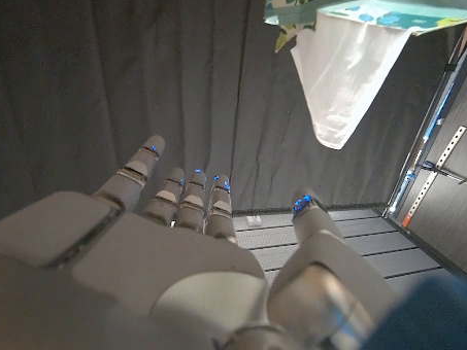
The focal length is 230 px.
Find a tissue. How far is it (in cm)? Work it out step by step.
Location: (344, 71)
Edges: (294, 47), (375, 94)
Size in pixels = sqrt((375 - 294)**2 + (94 - 47)**2) = 94 px
Physical size ~ 6.1 cm
Depth = focal length * physical size / size in pixels = 230 * 6.1 / 94 = 14.9 cm
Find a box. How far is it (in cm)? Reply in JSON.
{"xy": [376, 0], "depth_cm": 10.7}
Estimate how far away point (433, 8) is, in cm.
11.7
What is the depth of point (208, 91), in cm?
67.0
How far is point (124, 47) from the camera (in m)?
0.580
